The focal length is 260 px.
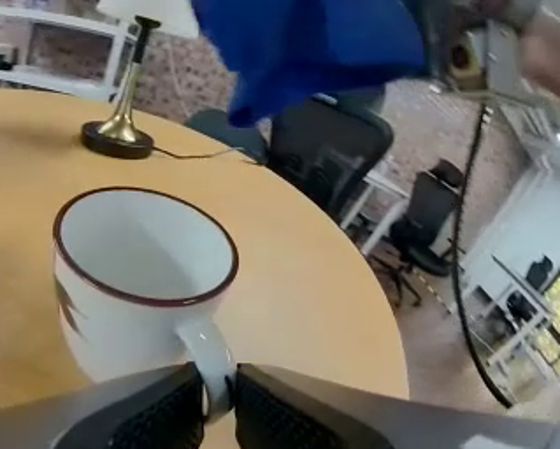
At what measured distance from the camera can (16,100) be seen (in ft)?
1.262

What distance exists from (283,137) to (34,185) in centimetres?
98.1

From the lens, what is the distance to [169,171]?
1.321ft

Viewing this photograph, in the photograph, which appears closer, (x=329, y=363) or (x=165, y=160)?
(x=329, y=363)

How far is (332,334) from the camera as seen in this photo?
0.816ft

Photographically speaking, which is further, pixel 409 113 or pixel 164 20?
pixel 409 113

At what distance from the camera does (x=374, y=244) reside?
277.2cm

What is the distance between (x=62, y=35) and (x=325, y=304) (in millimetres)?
2541

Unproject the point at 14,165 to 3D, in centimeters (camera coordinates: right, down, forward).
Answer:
(-30.9, -7.8, 21.4)

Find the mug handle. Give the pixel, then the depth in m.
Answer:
[208,363], 0.092 m

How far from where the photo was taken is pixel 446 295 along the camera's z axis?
2.939 metres

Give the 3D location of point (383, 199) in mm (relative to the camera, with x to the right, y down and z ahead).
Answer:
(1162, -286, 2999)

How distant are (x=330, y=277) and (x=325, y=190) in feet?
2.433

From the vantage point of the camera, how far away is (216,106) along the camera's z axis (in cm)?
212.2

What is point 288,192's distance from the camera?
1.970 feet

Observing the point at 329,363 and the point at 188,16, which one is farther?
the point at 188,16

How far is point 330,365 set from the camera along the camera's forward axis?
8.29 inches

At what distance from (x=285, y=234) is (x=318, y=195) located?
0.708 m
